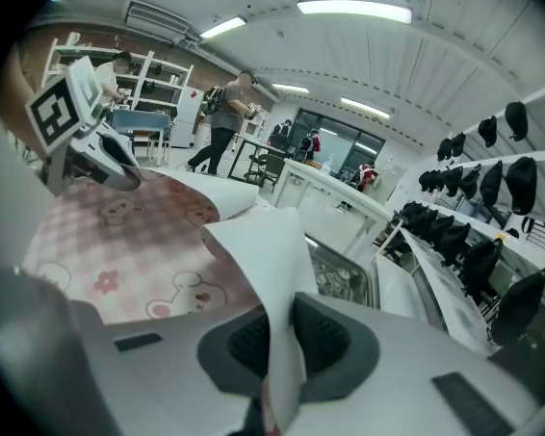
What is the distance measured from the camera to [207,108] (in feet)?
5.33

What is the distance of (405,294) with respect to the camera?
1001 millimetres

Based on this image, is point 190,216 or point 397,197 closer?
point 190,216

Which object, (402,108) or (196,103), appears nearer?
(402,108)

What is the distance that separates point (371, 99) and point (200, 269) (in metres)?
4.31

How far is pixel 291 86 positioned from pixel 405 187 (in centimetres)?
434.7

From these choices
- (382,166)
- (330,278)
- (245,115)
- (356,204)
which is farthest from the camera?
(382,166)

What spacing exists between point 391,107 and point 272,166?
125.94 inches

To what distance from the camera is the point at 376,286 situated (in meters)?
1.25

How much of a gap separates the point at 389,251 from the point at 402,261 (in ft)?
1.03

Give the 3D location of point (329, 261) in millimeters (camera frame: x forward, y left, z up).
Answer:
(302, -127, -98)

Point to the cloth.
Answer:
(258,256)

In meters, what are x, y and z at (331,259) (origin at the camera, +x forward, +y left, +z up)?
(0.310, -0.136, -0.096)

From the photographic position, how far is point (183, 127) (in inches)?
120.62

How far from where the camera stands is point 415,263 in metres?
1.35

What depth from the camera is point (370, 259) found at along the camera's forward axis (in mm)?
1734

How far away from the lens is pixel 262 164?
2.23 meters

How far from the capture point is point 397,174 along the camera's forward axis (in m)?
3.21
